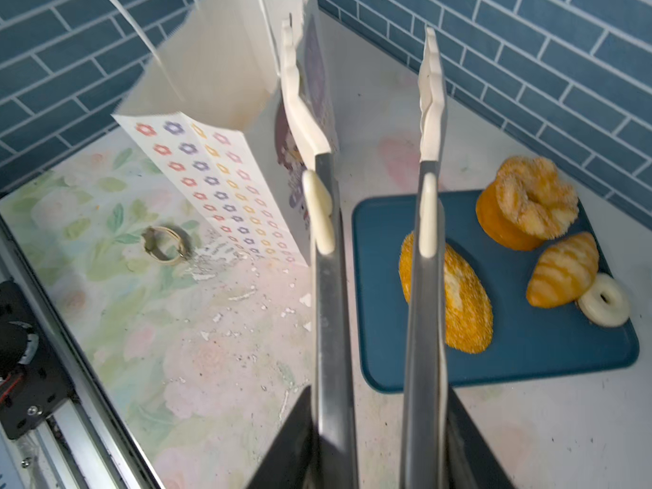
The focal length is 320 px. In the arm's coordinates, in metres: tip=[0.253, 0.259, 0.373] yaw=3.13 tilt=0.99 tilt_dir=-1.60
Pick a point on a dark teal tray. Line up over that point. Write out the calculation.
Dark teal tray: pixel (543, 341)
Spot straight below the gripper: (361, 411)
Error right in the image ≈ 0.252 m
Error up in the image ≈ 0.077 m
Image right, in the arm's axes = (cos(yaw), sin(yaw)) = (cos(3.13), sin(3.13)) = (-1.000, 0.012)
Image up, in the arm's axes = (-sin(yaw), cos(yaw)) = (-0.012, -1.000)
Move = error right × image right + error up × image up = 0.252 × (-1.000, 0.012) + 0.077 × (-0.012, -1.000) = (-0.253, -0.074) m
New position = tip + move = (0.253, 0.259) + (-0.253, -0.074) = (0.000, 0.185) m
Distance to move = √((-0.253)² + (-0.074)²) = 0.264 m
Lined up before moving (within 0.02 m)? 0.264 ≥ 0.02, so no
